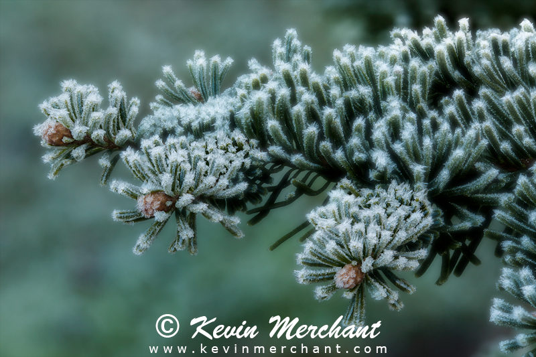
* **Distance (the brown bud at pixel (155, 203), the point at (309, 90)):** 71 millimetres
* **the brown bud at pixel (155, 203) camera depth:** 183 millimetres
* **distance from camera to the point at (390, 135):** 191 millimetres
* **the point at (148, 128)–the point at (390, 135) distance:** 91 millimetres
